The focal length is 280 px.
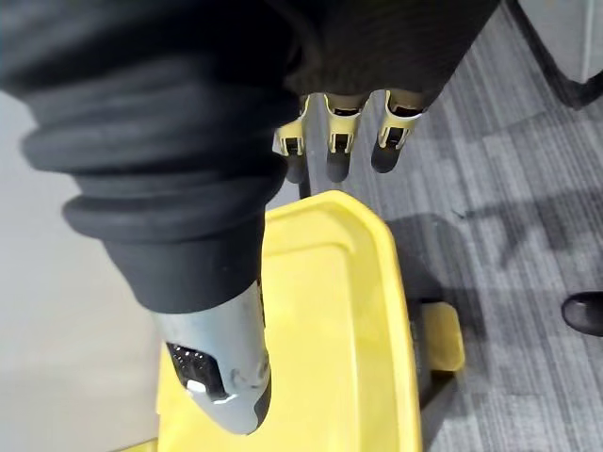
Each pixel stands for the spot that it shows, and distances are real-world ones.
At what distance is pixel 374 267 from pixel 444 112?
586 millimetres

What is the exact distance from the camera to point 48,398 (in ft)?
0.99

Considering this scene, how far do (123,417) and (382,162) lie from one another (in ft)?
1.36

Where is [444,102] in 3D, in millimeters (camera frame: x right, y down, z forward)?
(348, -309, 661)

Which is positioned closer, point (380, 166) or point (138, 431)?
point (380, 166)

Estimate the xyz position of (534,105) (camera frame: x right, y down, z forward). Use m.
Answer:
(0.468, -0.251, 0.548)

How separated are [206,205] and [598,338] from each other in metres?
0.65

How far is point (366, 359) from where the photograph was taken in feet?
0.73

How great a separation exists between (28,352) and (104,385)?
0.293ft

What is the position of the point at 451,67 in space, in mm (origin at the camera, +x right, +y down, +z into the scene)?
(50, -53, 89)

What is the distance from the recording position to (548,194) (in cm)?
51.1

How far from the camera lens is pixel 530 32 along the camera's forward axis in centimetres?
56.9

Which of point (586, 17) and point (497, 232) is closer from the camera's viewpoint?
point (586, 17)

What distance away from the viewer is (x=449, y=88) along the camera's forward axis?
65.8 cm

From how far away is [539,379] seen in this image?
466 millimetres

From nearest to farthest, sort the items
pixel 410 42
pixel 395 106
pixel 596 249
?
1. pixel 410 42
2. pixel 395 106
3. pixel 596 249

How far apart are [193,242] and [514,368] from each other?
2.092 feet

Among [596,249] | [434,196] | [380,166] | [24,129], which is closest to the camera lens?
[380,166]

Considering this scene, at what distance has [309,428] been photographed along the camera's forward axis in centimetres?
23.1

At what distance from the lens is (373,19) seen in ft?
0.20

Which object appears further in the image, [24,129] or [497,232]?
[497,232]

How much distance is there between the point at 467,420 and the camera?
511mm

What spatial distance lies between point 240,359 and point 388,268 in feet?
0.67
